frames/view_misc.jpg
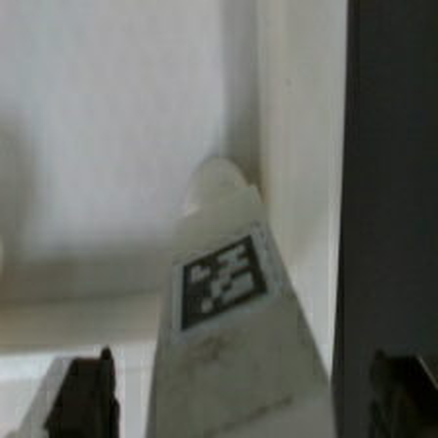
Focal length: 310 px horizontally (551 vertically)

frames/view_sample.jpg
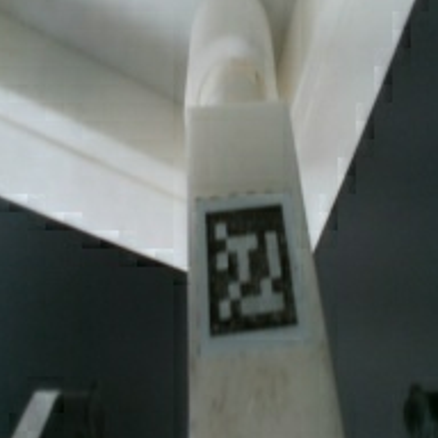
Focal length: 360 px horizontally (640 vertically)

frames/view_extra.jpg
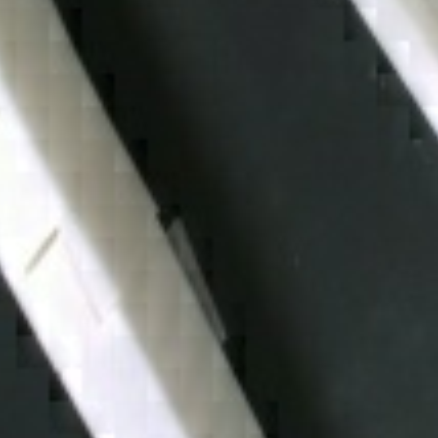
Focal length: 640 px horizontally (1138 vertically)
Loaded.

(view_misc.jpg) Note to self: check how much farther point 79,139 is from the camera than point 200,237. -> Something like 3.4 cm.
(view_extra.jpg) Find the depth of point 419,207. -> 16.3 cm.
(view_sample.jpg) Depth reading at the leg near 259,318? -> Around 8.2 cm.
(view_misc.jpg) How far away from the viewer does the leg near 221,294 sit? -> Looks like 7.7 cm.
